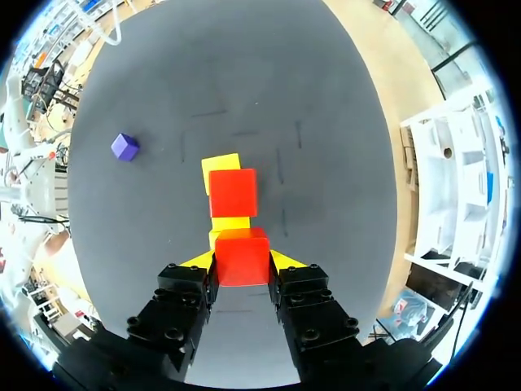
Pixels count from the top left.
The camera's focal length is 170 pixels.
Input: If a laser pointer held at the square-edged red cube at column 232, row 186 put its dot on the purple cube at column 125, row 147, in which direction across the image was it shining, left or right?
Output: left
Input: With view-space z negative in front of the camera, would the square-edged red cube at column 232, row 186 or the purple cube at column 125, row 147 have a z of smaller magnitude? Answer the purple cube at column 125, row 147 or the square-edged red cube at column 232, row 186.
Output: the square-edged red cube
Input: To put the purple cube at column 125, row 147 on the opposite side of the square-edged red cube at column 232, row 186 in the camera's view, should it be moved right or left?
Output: right
